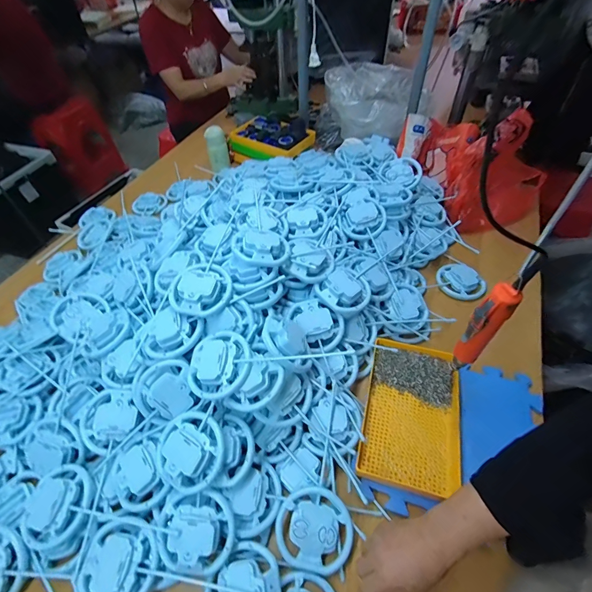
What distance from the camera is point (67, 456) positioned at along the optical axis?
539 millimetres

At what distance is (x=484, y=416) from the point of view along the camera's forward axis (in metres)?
0.604

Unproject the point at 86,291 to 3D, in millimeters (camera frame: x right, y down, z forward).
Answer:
(-436, -10, 697)

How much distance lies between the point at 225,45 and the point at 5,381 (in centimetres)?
185.2

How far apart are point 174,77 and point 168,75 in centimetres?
2.6

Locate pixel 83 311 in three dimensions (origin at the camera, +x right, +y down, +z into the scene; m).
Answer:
(-0.426, 0.031, 0.669)

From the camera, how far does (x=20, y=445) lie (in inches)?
22.49

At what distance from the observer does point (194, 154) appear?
1322 millimetres

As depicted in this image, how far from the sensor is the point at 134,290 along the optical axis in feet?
2.173

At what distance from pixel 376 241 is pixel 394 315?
0.556ft

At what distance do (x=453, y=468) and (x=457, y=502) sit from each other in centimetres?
14.6

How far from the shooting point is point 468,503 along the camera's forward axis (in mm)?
394

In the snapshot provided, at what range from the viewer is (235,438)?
0.503 metres

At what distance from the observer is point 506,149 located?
0.874 metres

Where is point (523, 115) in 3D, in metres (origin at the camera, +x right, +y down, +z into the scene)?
(0.556, -0.443, 0.856)

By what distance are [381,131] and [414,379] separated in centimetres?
82.8

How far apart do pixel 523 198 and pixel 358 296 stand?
0.706 m

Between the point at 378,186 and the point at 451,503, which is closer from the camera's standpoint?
the point at 451,503

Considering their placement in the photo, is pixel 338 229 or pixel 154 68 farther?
pixel 154 68

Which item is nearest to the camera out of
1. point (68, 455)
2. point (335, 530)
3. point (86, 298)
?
point (335, 530)

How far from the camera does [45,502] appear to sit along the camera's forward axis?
1.586 feet

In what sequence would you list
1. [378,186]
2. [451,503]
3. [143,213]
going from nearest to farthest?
[451,503] < [378,186] < [143,213]

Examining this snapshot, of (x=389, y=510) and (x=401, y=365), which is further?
(x=401, y=365)
